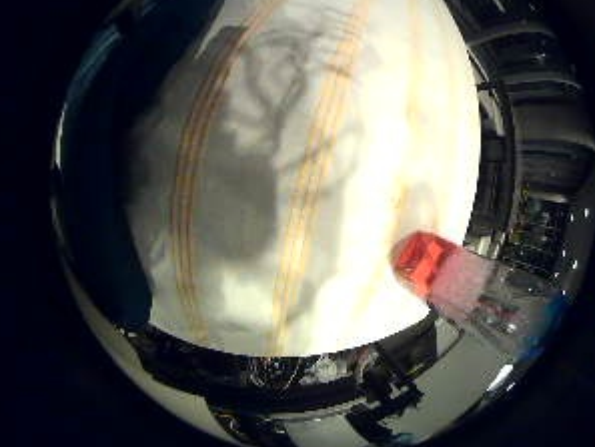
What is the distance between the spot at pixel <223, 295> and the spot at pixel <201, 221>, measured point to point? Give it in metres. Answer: About 0.05 metres, straight-line.
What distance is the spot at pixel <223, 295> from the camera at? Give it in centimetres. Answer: I'd say 10 centimetres.
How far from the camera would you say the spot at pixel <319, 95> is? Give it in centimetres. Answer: 6 centimetres.
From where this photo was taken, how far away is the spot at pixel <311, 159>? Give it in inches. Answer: The camera is 3 inches from the spot at pixel <311, 159>.
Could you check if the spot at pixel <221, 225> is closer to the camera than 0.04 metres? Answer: No.
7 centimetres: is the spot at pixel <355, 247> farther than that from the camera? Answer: Yes.
